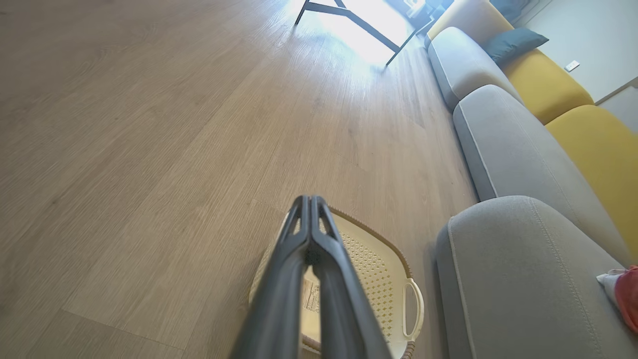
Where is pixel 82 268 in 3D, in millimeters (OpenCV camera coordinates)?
(-364, 151, 365)

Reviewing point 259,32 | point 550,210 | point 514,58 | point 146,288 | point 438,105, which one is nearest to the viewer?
point 146,288

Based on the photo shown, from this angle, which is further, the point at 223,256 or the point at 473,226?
the point at 473,226

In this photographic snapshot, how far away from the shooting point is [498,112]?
128.6 centimetres

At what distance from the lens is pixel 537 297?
0.462 metres

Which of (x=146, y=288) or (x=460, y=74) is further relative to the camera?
(x=460, y=74)

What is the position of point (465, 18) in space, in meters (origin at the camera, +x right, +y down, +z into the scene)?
(1.394, -1.431, 2.210)

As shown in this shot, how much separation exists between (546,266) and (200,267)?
0.696 meters

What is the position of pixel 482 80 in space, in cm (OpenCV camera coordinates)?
(109.8, -60.2, 158.1)

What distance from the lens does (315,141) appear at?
824 mm

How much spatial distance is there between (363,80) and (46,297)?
1.337m

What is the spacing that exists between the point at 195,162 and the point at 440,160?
113.4 centimetres

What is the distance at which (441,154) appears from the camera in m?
1.279

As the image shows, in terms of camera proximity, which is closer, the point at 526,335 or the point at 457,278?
the point at 526,335

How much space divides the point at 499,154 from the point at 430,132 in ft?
1.136

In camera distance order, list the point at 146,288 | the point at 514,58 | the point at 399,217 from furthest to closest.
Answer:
the point at 514,58, the point at 399,217, the point at 146,288

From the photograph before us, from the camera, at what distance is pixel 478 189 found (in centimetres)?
120.6

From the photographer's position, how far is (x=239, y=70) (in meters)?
0.826

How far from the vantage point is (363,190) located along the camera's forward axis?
2.646ft

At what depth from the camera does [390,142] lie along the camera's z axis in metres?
1.074

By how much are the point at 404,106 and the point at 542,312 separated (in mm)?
1130

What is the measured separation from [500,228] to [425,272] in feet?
0.846

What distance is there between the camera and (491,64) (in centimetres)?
182.1
